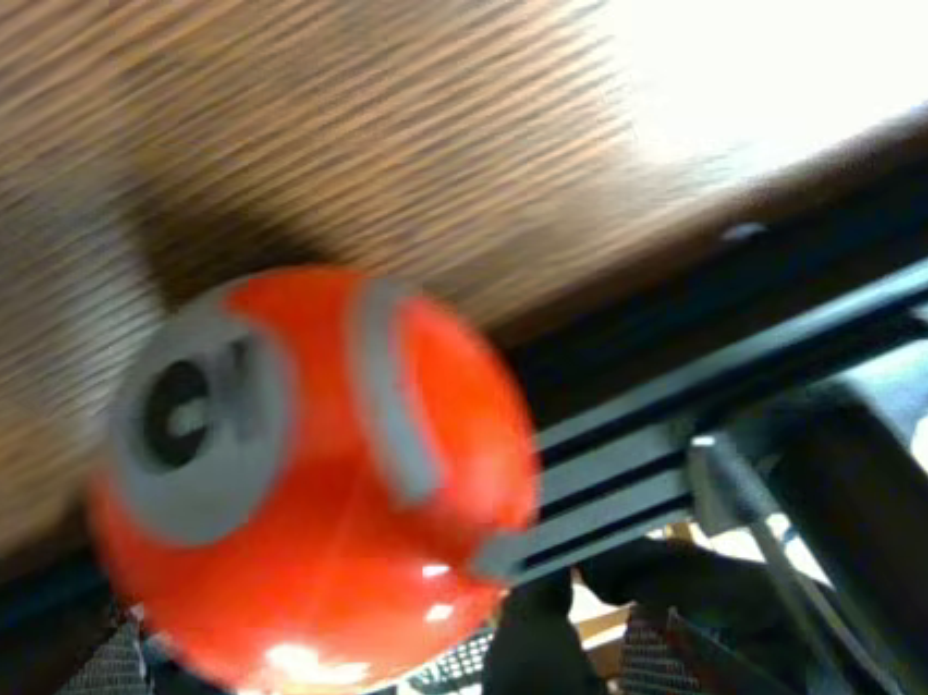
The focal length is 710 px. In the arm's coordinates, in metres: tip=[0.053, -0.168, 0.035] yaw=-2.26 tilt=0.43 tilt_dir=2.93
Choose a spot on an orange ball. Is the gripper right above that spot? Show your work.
Orange ball: pixel (316, 471)
Spot straight below the gripper: (330, 377)
Gap right in the picture ≈ -0.005 m
Gap up in the picture ≈ 0.033 m (measured in the arm's xy plane; from this camera angle, the point appears below the landing spot)
Picture right, in the arm's axes = (cos(yaw), sin(yaw)) = (cos(-2.26), sin(-2.26)) = (-0.636, -0.772)
Picture up, in the arm's axes = (-sin(yaw), cos(yaw)) = (0.772, -0.636)
Move = gap right × picture right + gap up × picture up = -0.005 × (-0.636, -0.772) + 0.033 × (0.772, -0.636) = (0.029, -0.017) m
Goal = tip + move = (0.053, -0.168) + (0.029, -0.017) = (0.082, -0.185) m
Distance to move = √(0.029² + (-0.017)²) = 0.034 m
Lined up (within 0.02 m)? 0.034 ≥ 0.02, so no
